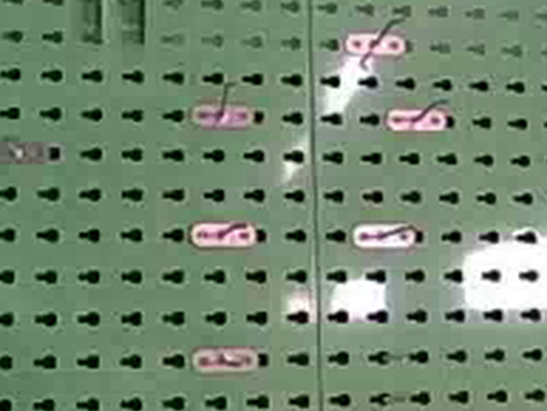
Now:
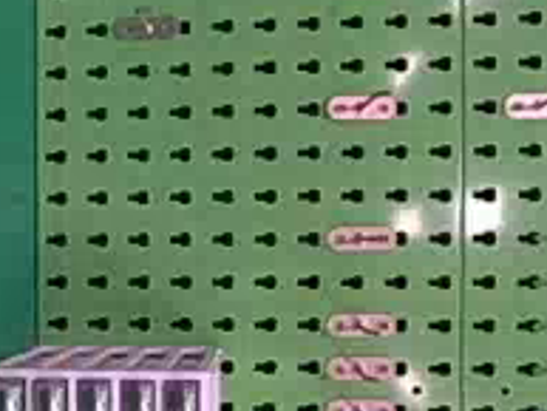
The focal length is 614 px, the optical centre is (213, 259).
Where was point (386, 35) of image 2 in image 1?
[246, 168]
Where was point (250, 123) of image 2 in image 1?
[117, 247]
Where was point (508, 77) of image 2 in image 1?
[355, 210]
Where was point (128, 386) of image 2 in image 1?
out of view
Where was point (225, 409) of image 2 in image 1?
out of view
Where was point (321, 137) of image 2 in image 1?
[185, 261]
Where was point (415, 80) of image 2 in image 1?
[272, 210]
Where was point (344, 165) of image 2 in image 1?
[207, 289]
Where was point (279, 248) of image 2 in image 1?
[144, 370]
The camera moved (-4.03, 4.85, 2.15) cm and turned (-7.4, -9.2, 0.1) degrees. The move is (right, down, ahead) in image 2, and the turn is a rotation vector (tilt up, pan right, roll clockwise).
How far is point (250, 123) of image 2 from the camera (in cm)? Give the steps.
Same point in image 1: (117, 247)
Lens distortion: small
Without the rotation = (117, 247) rotated by (7.4, 9.2, -0.1) degrees = (216, 168)
Parallax in y = 168 − 123 = 45 px
Pixels from centre = 168 − 259 = -91 px
Depth = (focal length × move down − pixels from centre × move ahead) / parallax = (614 × 4.85 − (-91) × 2.15) / 45 = (2977.9 − (-195.65)) / 45 = 3173.55 / 45 = 70.5 cm
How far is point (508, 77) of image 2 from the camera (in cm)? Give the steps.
Same point in image 1: (355, 210)
Lens distortion: small
Without the rotation = (355, 210) rotated by (7.4, 9.2, -0.1) degrees = (468, 124)
Parallax in y = 124 − 77 = 47 px
Pixels from centre = 124 − 259 = -135 px
Depth = (focal length × move down − pixels from centre × move ahead) / parallax = (614 × 4.85 − (-135) × 2.15) / 47 = (2977.9 − (-290.25)) / 47 = 3268.15 / 47 = 69.5 cm
